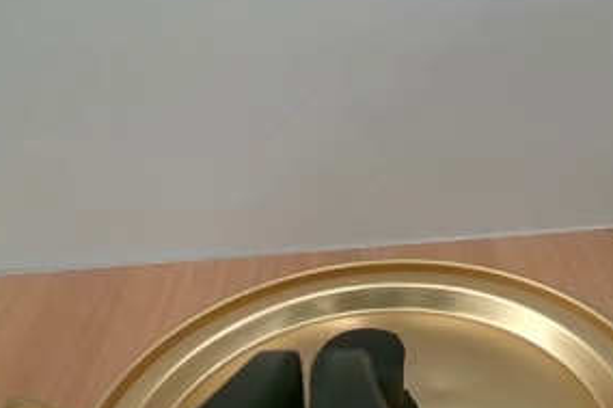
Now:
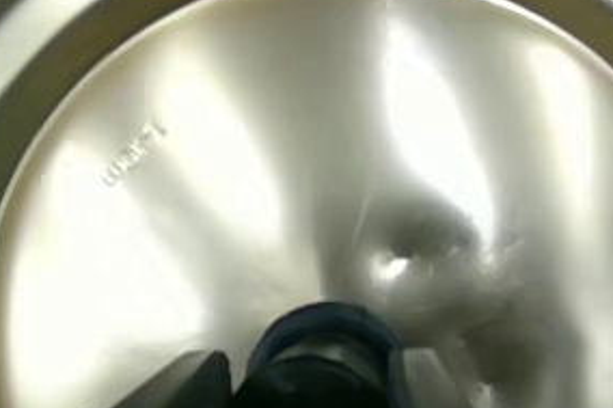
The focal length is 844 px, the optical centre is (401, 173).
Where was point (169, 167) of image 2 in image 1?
out of view
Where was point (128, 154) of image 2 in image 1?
out of view
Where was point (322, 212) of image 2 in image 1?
out of view
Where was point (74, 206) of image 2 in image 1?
out of view
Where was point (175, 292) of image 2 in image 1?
out of view
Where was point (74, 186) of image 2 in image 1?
out of view
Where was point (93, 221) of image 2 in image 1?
out of view
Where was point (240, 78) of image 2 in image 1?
out of view
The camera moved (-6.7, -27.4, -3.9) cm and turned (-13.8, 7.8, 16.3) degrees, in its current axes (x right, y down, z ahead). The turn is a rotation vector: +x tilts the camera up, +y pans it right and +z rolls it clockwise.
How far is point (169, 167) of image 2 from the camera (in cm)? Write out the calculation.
Same point in image 1: out of view, so can't triangulate
Depth ≈ 16.0 cm
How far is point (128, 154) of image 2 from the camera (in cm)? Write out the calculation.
Same point in image 1: out of view, so can't triangulate
Depth ≈ 16.0 cm
